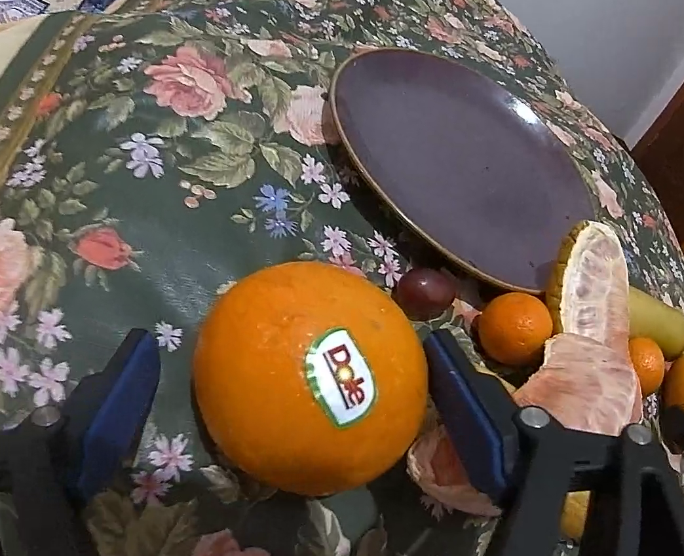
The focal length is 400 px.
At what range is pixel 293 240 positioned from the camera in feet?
0.52

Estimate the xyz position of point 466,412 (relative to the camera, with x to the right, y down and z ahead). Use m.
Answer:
(0.029, 0.031, 0.086)

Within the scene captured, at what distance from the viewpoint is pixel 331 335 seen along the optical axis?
8.9cm

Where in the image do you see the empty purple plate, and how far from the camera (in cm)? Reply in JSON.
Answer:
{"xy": [455, 163], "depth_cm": 23.1}

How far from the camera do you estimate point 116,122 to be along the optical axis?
15.6cm

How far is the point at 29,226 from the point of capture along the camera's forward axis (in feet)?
0.39

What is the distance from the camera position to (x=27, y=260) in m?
0.11

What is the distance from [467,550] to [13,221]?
8.29 inches

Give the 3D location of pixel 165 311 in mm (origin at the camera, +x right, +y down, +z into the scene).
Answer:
(-57, 12, 123)

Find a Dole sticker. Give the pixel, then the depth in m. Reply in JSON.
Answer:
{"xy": [314, 377], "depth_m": 0.084}

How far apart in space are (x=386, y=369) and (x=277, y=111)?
0.16 m

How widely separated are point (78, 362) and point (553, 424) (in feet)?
0.42

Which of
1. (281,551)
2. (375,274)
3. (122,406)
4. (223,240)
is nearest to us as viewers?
(122,406)

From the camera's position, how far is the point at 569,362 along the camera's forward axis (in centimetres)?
13.0

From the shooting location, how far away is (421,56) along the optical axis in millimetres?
260

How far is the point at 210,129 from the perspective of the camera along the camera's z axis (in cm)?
17.6

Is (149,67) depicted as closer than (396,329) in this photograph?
No

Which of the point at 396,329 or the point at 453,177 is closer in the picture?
the point at 396,329

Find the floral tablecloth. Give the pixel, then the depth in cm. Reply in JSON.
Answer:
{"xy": [159, 172], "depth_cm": 15.0}

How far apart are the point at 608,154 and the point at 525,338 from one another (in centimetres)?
31.4

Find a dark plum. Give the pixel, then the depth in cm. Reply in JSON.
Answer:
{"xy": [425, 293], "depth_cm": 16.1}
